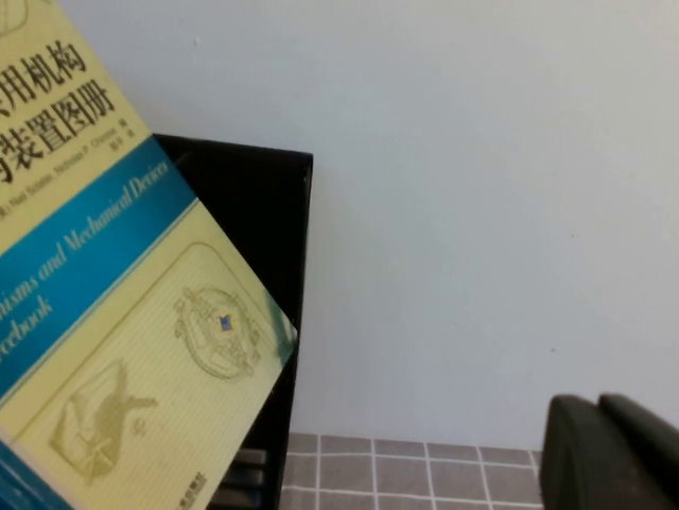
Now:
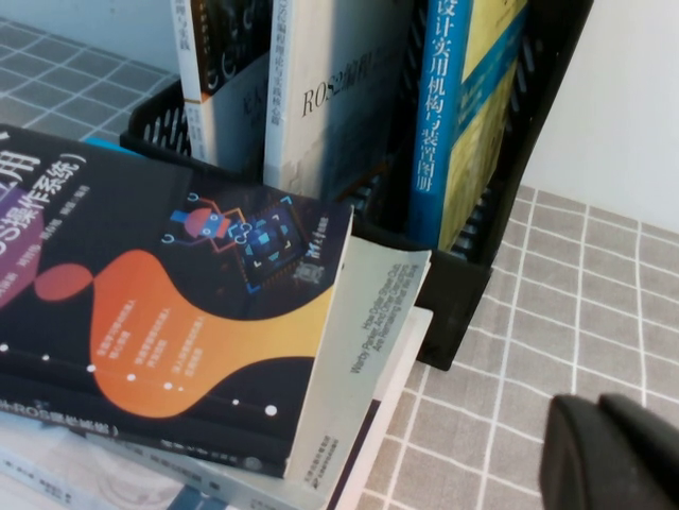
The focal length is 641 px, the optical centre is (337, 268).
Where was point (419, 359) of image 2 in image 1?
out of view
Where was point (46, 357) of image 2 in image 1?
out of view
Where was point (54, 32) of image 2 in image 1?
out of view
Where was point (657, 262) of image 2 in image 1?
[451, 492]
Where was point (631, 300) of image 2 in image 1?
out of view
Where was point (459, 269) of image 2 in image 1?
out of view
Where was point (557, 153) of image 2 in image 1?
[326, 398]
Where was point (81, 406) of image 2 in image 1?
out of view
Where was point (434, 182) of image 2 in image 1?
out of view
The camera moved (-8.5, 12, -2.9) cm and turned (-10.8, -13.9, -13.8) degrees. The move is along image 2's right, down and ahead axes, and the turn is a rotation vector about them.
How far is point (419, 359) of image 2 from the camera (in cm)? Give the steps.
Same point in image 1: out of view, so can't triangulate
Depth ≈ 41.8 cm
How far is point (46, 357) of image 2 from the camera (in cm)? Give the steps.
Same point in image 1: out of view, so can't triangulate
Depth ≈ 26.9 cm
